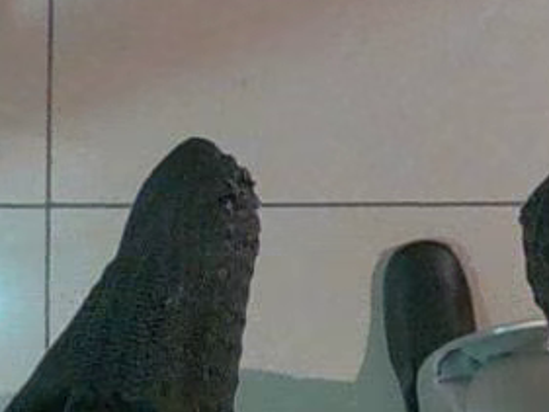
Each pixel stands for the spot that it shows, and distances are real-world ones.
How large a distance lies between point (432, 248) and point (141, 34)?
0.299 meters

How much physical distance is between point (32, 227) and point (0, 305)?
0.231 feet

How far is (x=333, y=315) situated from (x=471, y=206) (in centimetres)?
14.5

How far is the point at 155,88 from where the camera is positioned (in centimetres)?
66.6

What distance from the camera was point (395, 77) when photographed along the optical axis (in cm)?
64.4

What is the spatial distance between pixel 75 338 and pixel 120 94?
0.618 meters

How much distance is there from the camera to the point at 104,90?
2.198ft

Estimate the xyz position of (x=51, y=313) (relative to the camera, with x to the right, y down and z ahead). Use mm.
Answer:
(-183, 88, 676)

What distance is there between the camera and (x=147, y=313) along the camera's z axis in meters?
0.072

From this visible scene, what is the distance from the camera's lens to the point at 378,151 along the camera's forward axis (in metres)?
0.647

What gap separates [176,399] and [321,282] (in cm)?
59.2

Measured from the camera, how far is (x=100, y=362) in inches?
2.66

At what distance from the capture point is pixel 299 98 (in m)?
0.654

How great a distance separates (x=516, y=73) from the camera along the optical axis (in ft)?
2.075

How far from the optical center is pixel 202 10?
2.167ft

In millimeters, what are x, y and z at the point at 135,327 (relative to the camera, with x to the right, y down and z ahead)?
(-12, 10, 70)

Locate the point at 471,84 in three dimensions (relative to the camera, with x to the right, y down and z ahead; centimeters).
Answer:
(16.2, -9.9, 63.7)

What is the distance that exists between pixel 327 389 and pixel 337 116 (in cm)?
22.5
